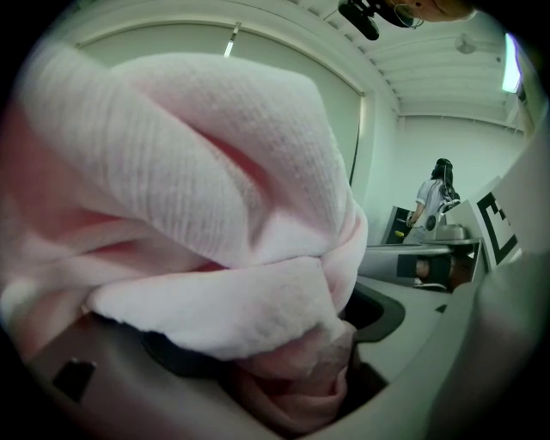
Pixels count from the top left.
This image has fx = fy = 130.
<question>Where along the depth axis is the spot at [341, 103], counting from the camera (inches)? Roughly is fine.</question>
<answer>Approximately 47 in.</answer>
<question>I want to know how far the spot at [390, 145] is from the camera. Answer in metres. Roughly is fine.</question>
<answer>Somewhere near 1.50 m.</answer>
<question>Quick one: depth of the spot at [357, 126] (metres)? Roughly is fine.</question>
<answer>I'd say 1.41 m.</answer>
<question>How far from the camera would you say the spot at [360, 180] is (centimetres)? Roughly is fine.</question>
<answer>156 cm or so.</answer>
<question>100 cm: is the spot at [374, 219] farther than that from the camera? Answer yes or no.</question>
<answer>yes</answer>
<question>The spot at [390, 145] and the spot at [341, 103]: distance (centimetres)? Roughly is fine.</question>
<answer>Approximately 107 cm.</answer>
